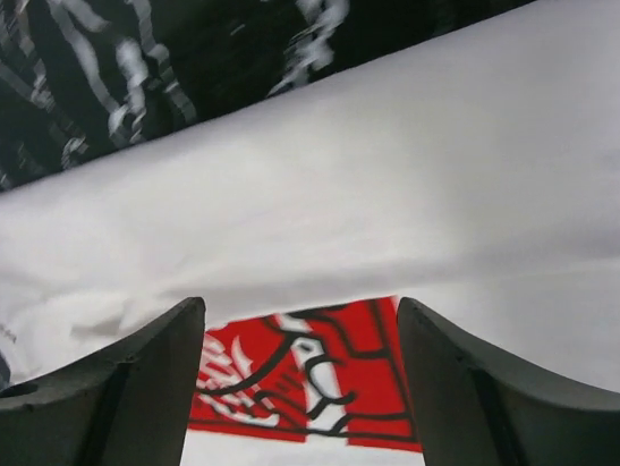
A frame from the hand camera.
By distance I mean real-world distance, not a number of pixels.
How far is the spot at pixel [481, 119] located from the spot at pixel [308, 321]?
154 millimeters
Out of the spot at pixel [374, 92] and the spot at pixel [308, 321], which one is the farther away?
The spot at pixel [308, 321]
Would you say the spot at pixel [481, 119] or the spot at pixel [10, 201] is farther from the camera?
The spot at pixel [10, 201]
